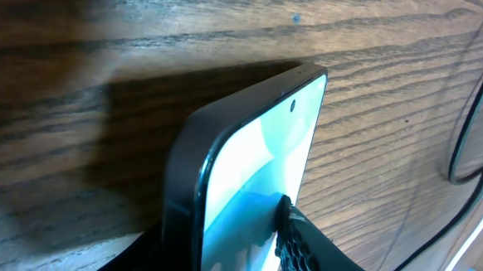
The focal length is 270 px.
what correction lines the end effector up with the phone? horizontal and vertical
(Unit: cm) Reply in plain English.
Go 0.2 centimeters to the right and 4.0 centimeters up.
